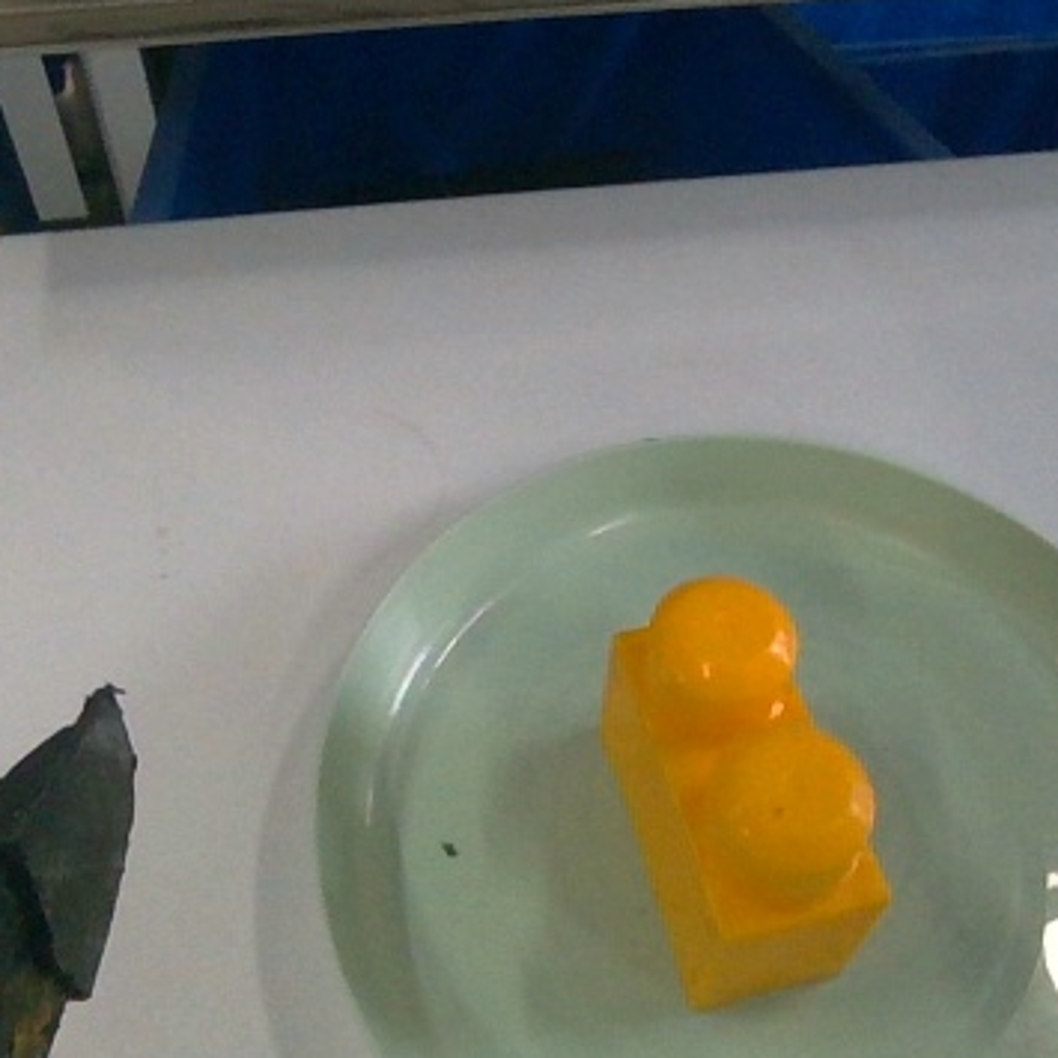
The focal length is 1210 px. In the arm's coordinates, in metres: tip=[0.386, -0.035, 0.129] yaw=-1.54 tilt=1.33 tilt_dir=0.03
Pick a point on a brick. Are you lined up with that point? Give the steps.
Brick: at (746, 806)
Going straight down, the gripper lands: below the picture
Gap right in the picture ≈ 0.027 m
Gap up in the picture ≈ 0.047 m
Picture right, in the arm's axes = (cos(yaw), sin(yaw)) = (cos(-1.54), sin(-1.54)) = (0.031, -1.000)
Picture up, in the arm's axes = (-sin(yaw), cos(yaw)) = (1.000, 0.031)
Move = gap right · picture right + gap up · picture up = 0.027 · (0.031, -1.000) + 0.047 · (1.000, 0.031) = (0.048, -0.026) m
New position = tip + move = (0.386, -0.035) + (0.048, -0.026) = (0.434, -0.061) m
Length of the move = √(0.048² + (-0.026)²) = 0.055 m
Lined up (within 0.02 m)? 0.055 ≥ 0.02, so no
